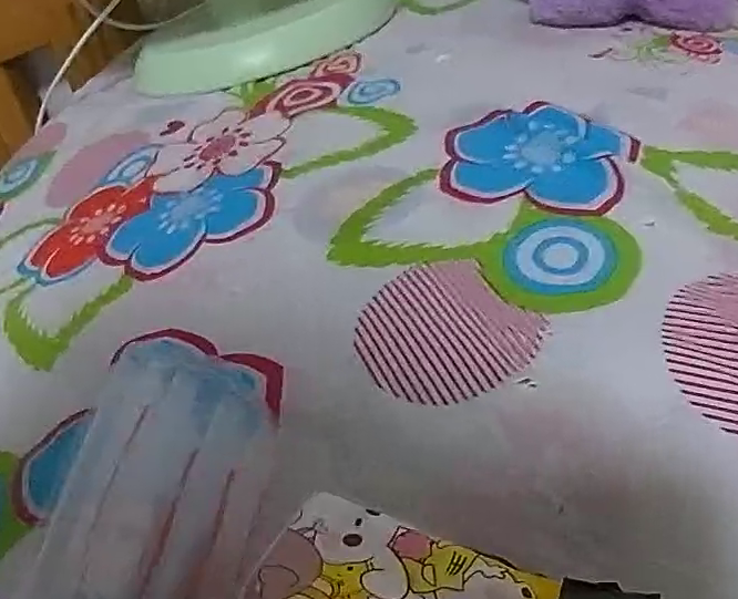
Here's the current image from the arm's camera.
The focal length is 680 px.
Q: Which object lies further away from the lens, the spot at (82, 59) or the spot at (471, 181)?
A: the spot at (82, 59)
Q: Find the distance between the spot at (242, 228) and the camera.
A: approx. 25.2 cm
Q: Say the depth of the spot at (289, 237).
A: approx. 24.1 cm
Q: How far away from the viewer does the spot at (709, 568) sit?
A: approx. 12.1 cm
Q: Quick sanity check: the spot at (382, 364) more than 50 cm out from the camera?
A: no
